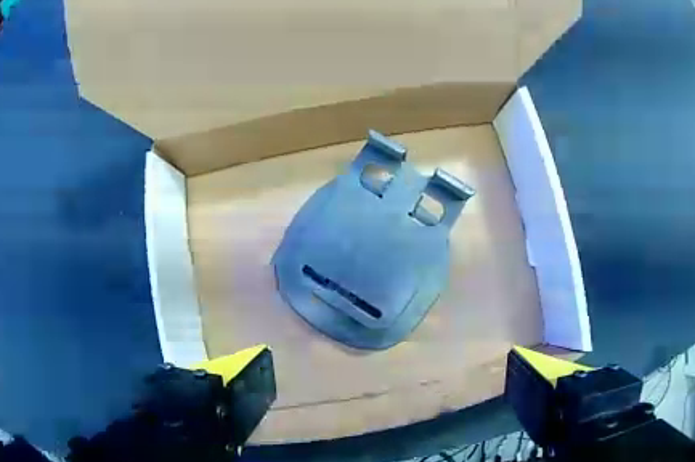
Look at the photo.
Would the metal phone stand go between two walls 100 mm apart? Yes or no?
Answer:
Yes.
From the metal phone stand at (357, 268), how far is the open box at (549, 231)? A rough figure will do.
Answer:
Approx. 94 mm.
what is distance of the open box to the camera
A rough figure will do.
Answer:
Approx. 154 mm.
